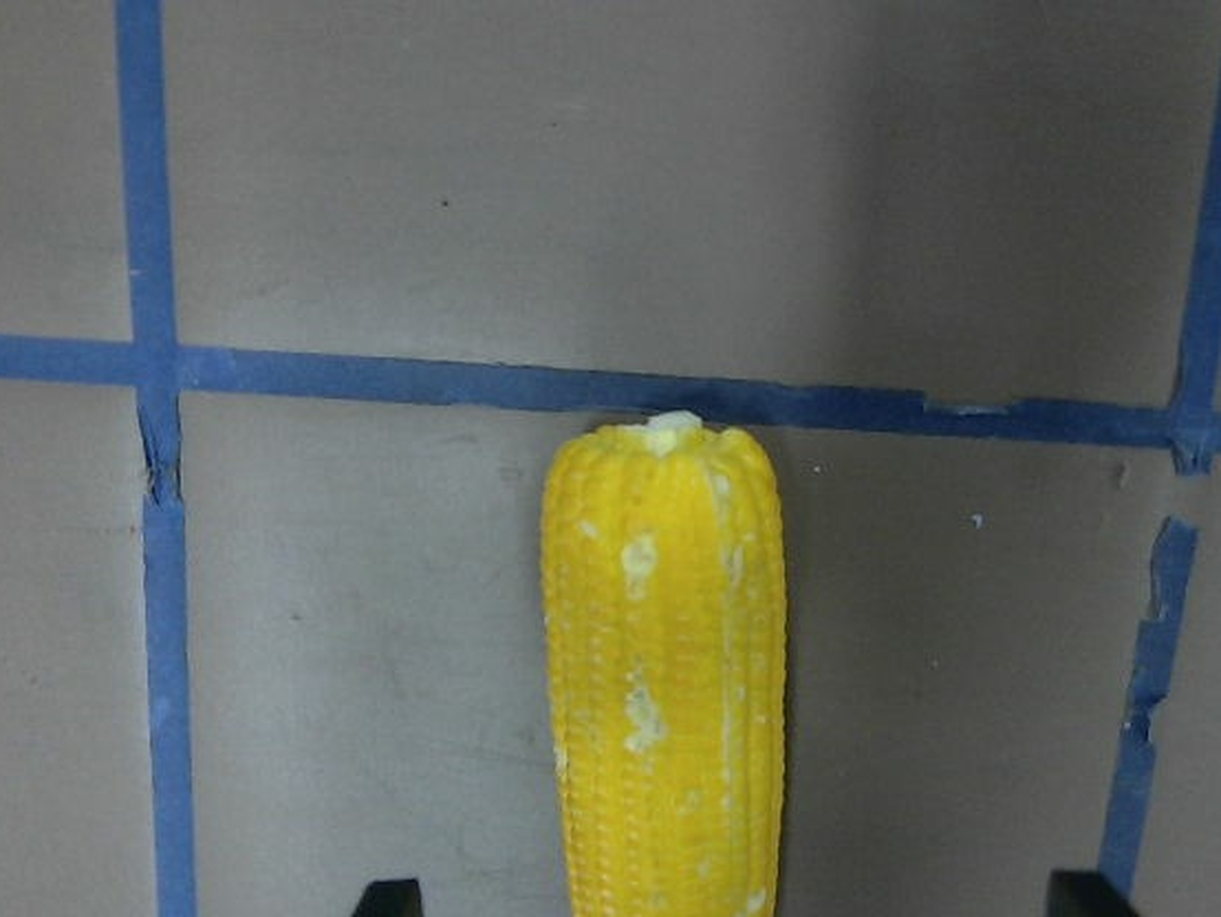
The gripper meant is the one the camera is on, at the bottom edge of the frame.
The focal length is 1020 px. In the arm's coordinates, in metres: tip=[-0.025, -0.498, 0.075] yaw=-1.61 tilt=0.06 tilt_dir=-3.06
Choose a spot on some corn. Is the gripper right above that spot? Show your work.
Corn: pixel (664, 538)
Spot straight below the gripper: (708, 779)
Offset right in the image ~ -0.008 m
Offset up in the image ~ 0.050 m
Image right, in the arm's axes = (cos(yaw), sin(yaw)) = (cos(-1.61), sin(-1.61)) = (-0.039, -0.999)
Image up, in the arm's axes = (-sin(yaw), cos(yaw)) = (0.999, -0.039)
Move = offset right * image right + offset up * image up = -0.008 * (-0.039, -0.999) + 0.050 * (0.999, -0.039) = (0.050, 0.006) m
New position = tip + move = (-0.025, -0.498) + (0.050, 0.006) = (0.025, -0.492) m
Length of the move = sqrt(0.050**2 + 0.006**2) = 0.050 m
Lined up (within 0.02 m)? 0.050 >= 0.02, so no
